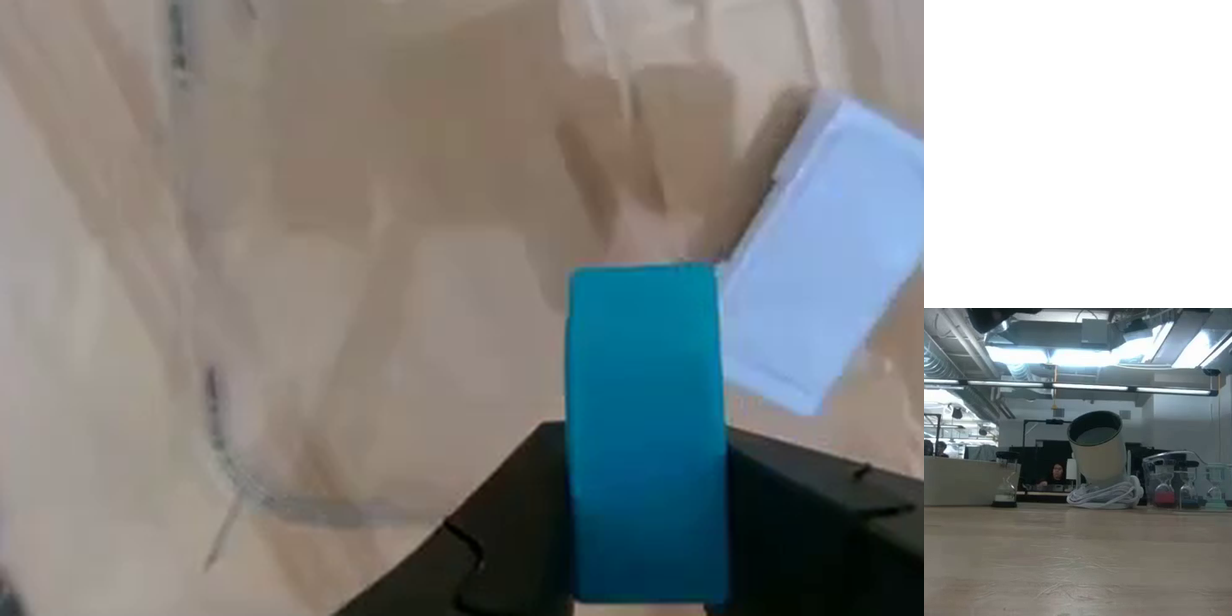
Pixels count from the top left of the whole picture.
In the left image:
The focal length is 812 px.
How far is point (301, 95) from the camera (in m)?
0.163
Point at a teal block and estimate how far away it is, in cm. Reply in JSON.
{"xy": [644, 412], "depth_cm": 8.5}
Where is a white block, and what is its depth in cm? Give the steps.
Location: (843, 251)
Edges: (751, 393), (903, 128)
Size in the image = √((903 − 751)² + (393 − 128)²) = 305 px
True size ≈ 6.3 cm
Depth = focal length × true size ÷ size in the image = 812 × 6.3 ÷ 305 = 16.8 cm
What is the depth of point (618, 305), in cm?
8.9
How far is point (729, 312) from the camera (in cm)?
17.0
